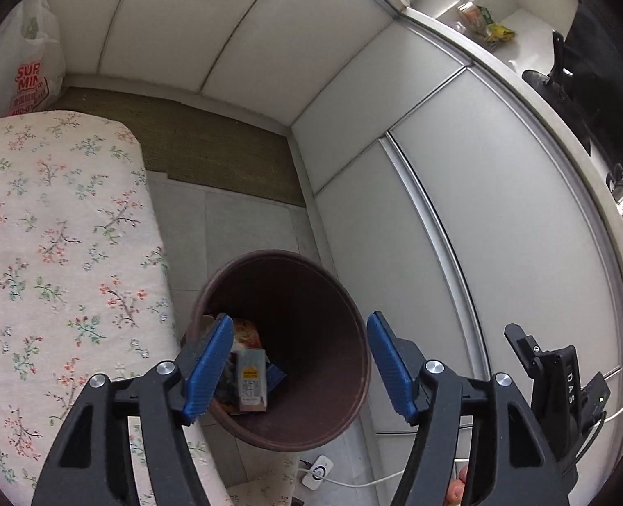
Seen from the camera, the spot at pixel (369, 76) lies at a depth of 0.64 m.
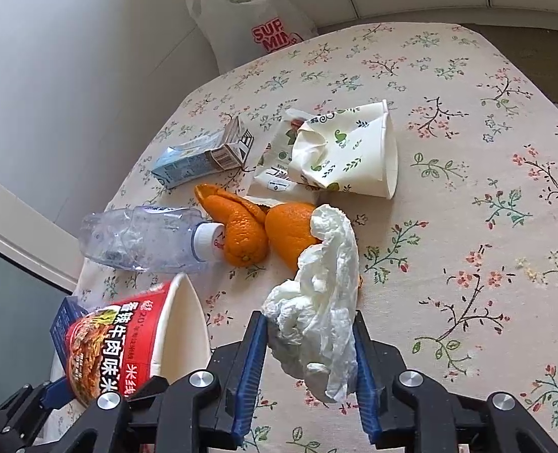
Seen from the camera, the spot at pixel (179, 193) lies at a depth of 0.35 m.
